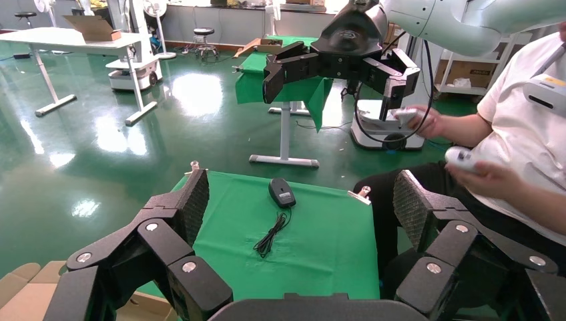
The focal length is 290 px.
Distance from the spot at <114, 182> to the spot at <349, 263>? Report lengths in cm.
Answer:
212.7
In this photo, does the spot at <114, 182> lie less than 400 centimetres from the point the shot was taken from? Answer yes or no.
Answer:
Yes
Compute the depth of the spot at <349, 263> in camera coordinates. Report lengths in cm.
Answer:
68.7
